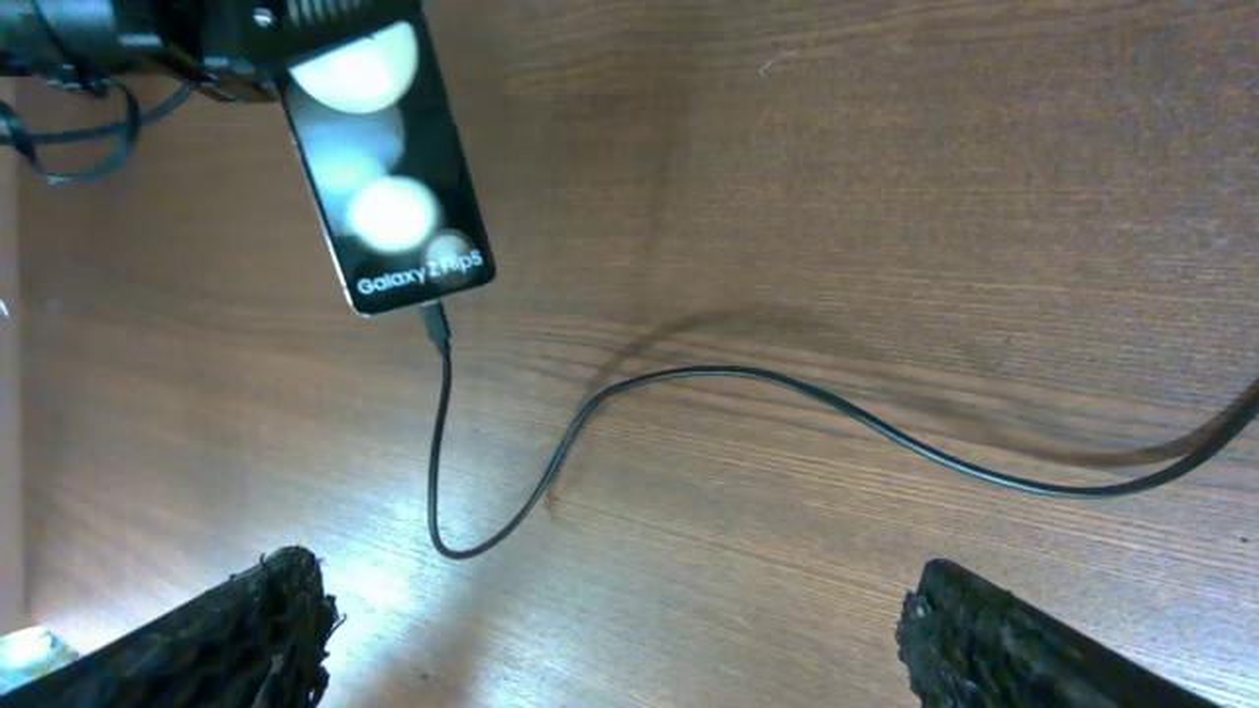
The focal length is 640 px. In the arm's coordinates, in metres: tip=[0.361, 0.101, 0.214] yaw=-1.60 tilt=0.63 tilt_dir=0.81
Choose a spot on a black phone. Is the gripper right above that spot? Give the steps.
Black phone: at (360, 95)
Going straight down, the gripper lands at: (862, 420)
Error right in the picture ≈ -0.178 m
Error up in the picture ≈ 0.137 m
Picture right, in the arm's axes = (cos(yaw), sin(yaw)) = (cos(-1.60), sin(-1.60)) = (-0.029, -1.000)
Picture up, in the arm's axes = (-sin(yaw), cos(yaw)) = (1.000, -0.029)
Move = error right · picture right + error up · picture up = -0.178 · (-0.029, -1.000) + 0.137 · (1.000, -0.029) = (0.142, 0.174) m
Target = tip + move = (0.361, 0.101) + (0.142, 0.174) = (0.503, 0.275) m
Length of the move = √(0.142² + 0.174²) = 0.225 m
Lined up (within 0.02 m)? 0.225 ≥ 0.02, so no
